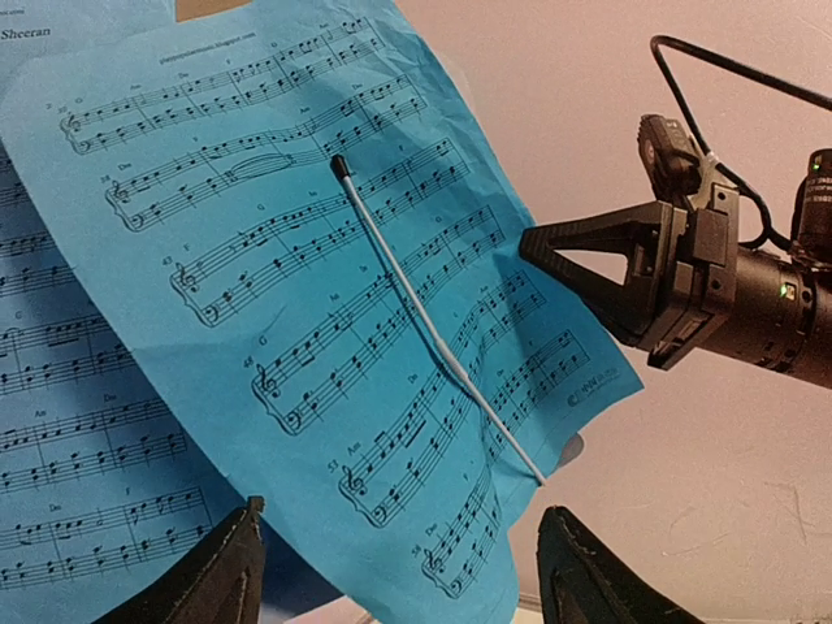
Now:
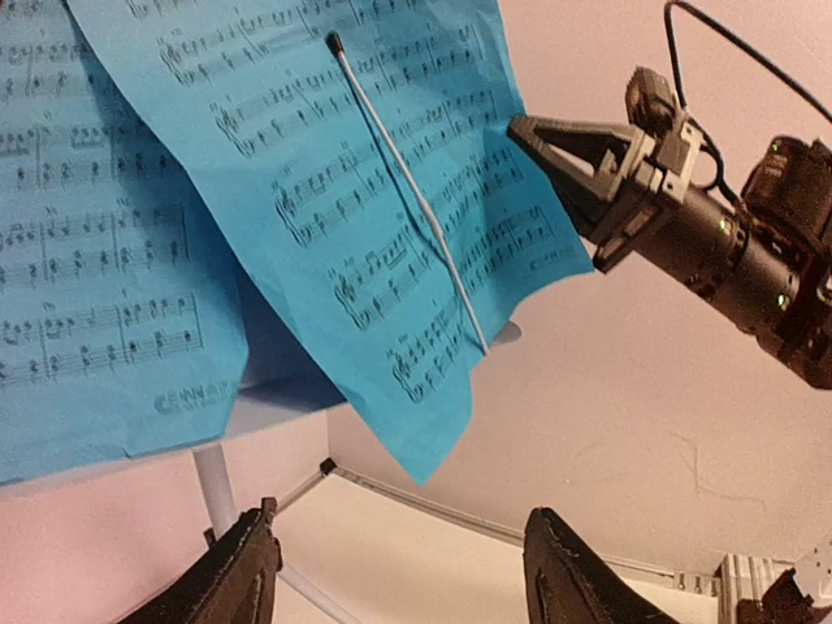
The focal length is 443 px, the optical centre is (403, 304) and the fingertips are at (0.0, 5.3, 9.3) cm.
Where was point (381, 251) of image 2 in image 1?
[394, 429]
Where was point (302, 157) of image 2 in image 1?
[281, 321]
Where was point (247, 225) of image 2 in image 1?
[217, 417]
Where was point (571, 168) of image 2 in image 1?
[599, 281]
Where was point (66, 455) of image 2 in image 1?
out of view
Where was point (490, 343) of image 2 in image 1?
[547, 474]
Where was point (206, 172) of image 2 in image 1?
[158, 352]
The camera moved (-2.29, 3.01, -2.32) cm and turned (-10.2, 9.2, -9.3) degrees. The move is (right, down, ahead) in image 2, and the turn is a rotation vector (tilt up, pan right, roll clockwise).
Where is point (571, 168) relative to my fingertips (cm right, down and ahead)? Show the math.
Same point in image 1: (599, 281)
Lens distortion: too large to triangulate
Estimated depth ≈ 22.7 cm
Right of the camera ≈ 9.3 cm
Down from the camera ≈ -7.6 cm
Offset = (right, down, depth) − fingertips = (9.3, -7.6, 22.7) − (0.0, 5.3, 9.3) = (9.3, -12.9, 13.4) cm
Between the fingers? no
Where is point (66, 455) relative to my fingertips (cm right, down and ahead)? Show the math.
Same point in image 1: out of view, so can't triangulate
Estimated depth ≈ 11.8 cm
Right of the camera ≈ -11.8 cm
Down from the camera ≈ 5.3 cm
Offset = (right, down, depth) − fingertips = (-11.8, 5.3, 11.8) − (0.0, 5.3, 9.3) = (-11.8, 0.0, 2.5) cm
Between the fingers? no
